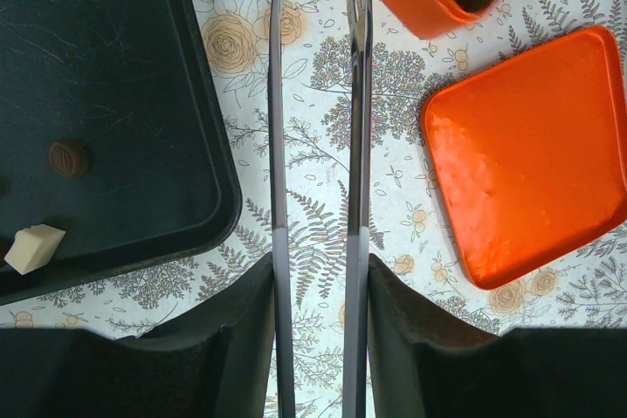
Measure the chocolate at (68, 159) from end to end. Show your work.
Physical size ≈ 2.3 cm
Edge pixels: (68, 140), (68, 176)
Apparent size = 176 − 140 = 36 px
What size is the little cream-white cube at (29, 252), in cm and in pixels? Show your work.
Physical size ≈ 3.2 cm
Edge pixels: (19, 272), (45, 225)
Apparent size = √((45 − 19)² + (272 − 225)²) = 54 px
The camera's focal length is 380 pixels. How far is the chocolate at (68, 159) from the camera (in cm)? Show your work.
Distance from the camera = focal length × physical size / apparent size = 380 × 2.3 / 36 = 24.3 cm
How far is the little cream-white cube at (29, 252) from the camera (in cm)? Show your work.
Distance from the camera = focal length × physical size / apparent size = 380 × 3.2 / 54 = 22.5 cm
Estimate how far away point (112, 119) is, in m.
0.251
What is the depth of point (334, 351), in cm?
33.1
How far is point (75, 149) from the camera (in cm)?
24.0
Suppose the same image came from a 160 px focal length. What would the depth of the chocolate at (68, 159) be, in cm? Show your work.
Distance from the camera = focal length × physical size / apparent size = 160 × 2.3 / 36 = 10.2 cm
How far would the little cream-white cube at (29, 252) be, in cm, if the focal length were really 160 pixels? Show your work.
Distance from the camera = focal length × physical size / apparent size = 160 × 3.2 / 54 = 9.5 cm
